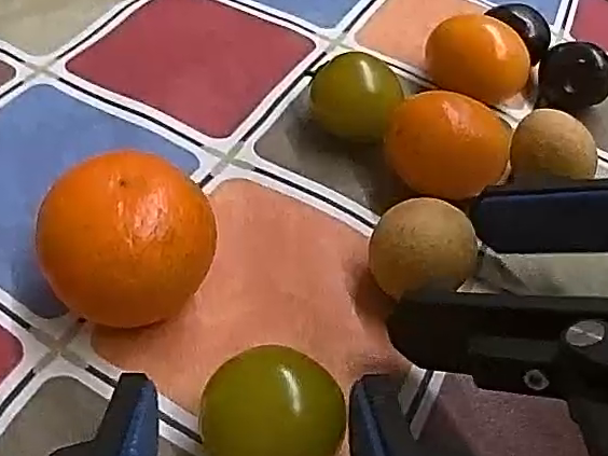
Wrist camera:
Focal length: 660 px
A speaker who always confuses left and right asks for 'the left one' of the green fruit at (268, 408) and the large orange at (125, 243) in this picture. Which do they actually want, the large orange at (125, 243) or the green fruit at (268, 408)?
the green fruit
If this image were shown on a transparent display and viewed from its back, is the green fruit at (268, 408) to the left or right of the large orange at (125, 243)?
left
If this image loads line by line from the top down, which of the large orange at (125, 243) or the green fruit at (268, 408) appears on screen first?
the large orange
